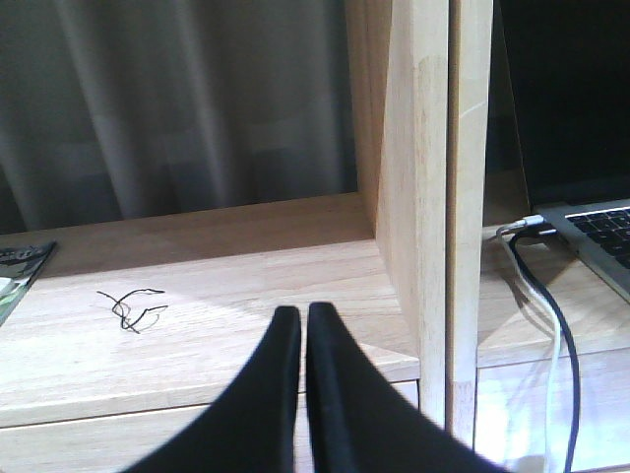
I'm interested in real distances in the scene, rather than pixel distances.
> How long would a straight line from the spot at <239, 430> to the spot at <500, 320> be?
340 mm.
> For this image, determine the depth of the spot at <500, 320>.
365 mm.
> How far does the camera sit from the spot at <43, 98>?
614 mm.
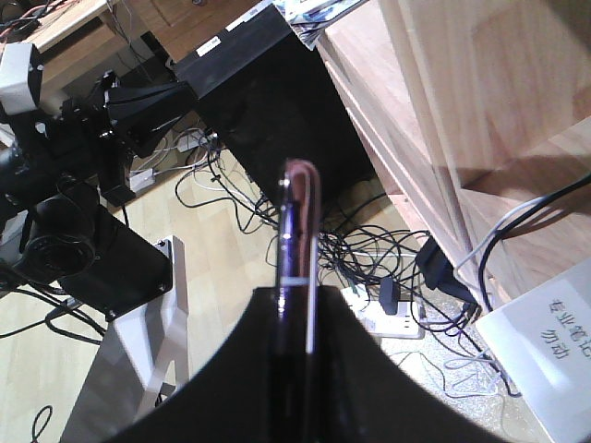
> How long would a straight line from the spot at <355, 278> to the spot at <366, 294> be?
68 mm.
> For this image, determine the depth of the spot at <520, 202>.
389 mm.
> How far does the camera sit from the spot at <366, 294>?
1257 mm.
